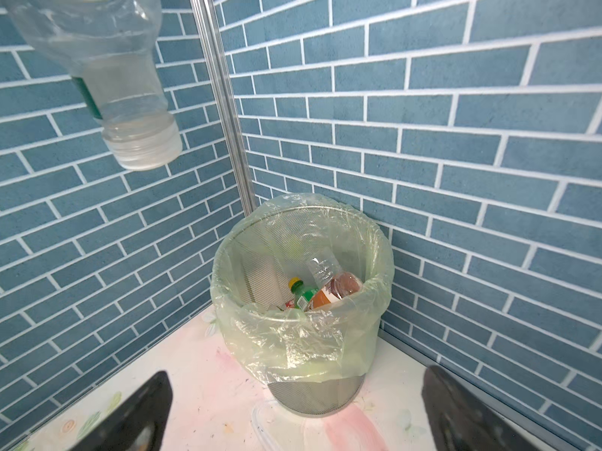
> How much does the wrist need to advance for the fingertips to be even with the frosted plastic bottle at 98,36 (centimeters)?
8 centimeters.
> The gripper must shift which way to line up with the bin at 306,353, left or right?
Right.
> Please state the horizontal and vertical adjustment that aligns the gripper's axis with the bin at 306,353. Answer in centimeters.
Right: 2 centimeters and down: 13 centimeters.
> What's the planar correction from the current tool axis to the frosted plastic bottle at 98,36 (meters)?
Left: 0.09 meters and up: 0.11 meters.
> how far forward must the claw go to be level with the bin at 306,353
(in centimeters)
13 centimeters.
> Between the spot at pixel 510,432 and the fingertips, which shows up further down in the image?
The spot at pixel 510,432.
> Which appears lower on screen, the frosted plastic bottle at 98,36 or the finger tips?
The finger tips.
